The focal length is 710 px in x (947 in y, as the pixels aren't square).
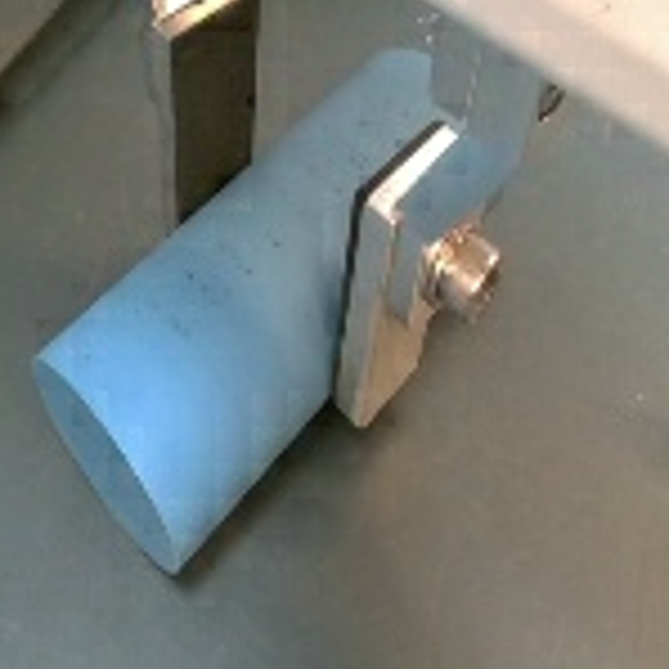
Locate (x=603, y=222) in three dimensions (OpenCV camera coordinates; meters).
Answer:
(0.065, -0.020, 0.184)

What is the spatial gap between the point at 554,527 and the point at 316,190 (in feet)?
0.230

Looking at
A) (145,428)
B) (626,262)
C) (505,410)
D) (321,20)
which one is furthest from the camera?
(321,20)

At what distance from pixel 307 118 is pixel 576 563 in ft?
0.310

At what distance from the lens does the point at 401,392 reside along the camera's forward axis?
0.504 feet

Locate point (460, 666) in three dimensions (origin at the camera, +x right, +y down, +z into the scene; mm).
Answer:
(22, 43, 122)

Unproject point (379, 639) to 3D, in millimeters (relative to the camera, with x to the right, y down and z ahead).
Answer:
(8, 41, 124)

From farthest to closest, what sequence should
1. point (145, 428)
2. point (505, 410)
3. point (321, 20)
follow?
point (321, 20)
point (505, 410)
point (145, 428)

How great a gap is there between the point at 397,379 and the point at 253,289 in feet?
0.107

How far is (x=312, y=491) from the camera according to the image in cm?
13.9

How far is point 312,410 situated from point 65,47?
13.7 cm

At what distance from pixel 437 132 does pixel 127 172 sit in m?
0.096

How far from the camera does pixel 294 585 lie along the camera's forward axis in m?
0.129

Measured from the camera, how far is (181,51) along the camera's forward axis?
14.0 centimetres

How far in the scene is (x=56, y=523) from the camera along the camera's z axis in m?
0.132

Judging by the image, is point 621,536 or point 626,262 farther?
point 626,262

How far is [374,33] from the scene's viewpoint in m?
0.227

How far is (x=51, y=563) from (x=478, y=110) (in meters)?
0.096

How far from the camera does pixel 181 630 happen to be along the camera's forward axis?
12.2 centimetres

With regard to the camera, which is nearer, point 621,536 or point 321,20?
point 621,536

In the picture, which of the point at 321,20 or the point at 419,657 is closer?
the point at 419,657

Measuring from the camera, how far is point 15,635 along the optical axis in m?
0.120

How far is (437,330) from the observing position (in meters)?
0.164
